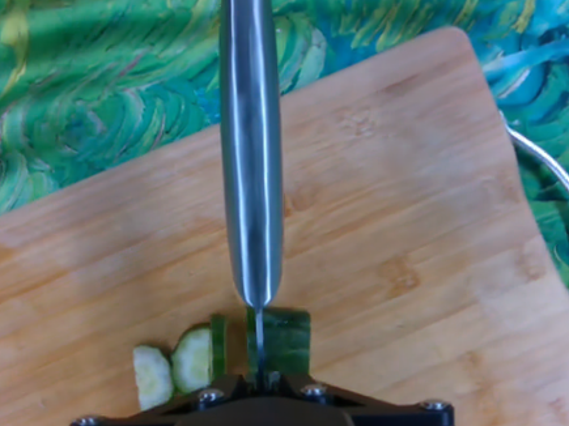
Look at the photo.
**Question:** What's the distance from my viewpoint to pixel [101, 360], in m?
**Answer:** 0.300 m

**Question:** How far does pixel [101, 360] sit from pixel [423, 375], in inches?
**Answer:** 6.5 in

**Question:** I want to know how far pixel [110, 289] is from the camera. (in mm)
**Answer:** 300 mm

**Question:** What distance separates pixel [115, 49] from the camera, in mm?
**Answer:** 312 mm

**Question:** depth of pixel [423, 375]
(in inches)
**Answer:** 12.0 in

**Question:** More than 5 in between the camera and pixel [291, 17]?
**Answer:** yes

